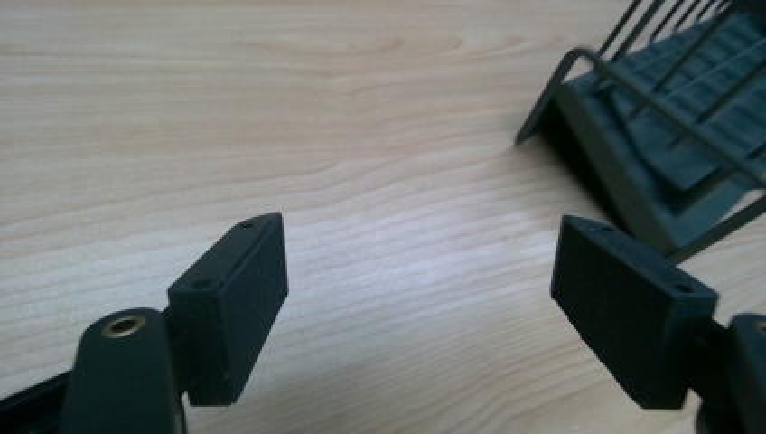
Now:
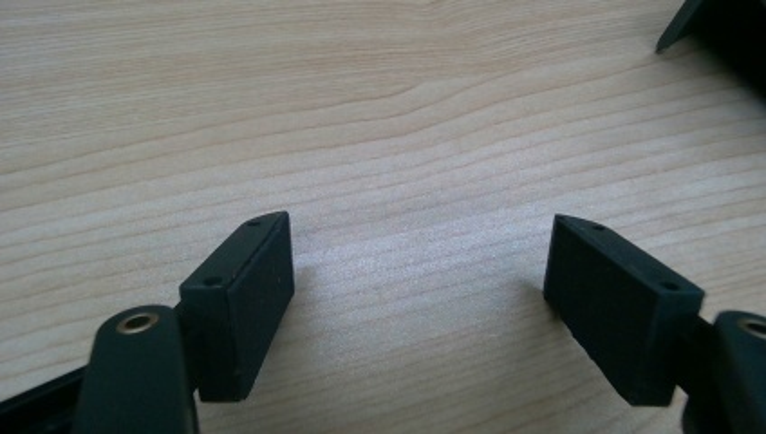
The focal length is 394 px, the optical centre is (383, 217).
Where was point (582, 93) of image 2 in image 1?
[461, 175]
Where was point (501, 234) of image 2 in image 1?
[396, 286]
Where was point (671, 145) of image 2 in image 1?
[519, 218]
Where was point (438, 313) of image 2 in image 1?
[346, 349]
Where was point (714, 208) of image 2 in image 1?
[544, 266]
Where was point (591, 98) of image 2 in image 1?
[467, 179]
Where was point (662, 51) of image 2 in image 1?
[518, 144]
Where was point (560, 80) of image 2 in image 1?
[446, 164]
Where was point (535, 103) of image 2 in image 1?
[426, 182]
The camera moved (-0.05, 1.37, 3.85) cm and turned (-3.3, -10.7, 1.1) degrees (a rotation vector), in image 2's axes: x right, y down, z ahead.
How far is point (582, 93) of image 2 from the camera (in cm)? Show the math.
Same point in image 1: (461, 175)
Lens distortion: small
Without the rotation = (461, 175) rotated by (3.3, 10.7, -1.1) degrees = (541, 146)
Parallax in y = 146 - 93 = 53 px
Pixels from centre = 146 - 217 = -71 px
Depth = (focal length * move down - pixels from centre * move ahead) / parallax = (394 * 1.37 - (-71) * 3.85) / 53 = (539.78 - (-273.35)) / 53 = 813.13 / 53 = 15.3 cm
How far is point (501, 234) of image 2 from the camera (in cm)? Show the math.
Same point in image 1: (396, 286)
Lens distortion: small
Without the rotation = (396, 286) rotated by (3.3, 10.7, -1.1) degrees = (472, 263)
Parallax in x = 472 - 501 = -29 px
Pixels from centre = 472 - 383 = 89 px
Depth = (focal length * move right - pixels from centre * move ahead) / parallax = (394 * (-0.05) - 89 * 3.85) / (-29) = (-19.7 - 342.65) / (-29) = -362.35 / (-29) = 12.5 cm
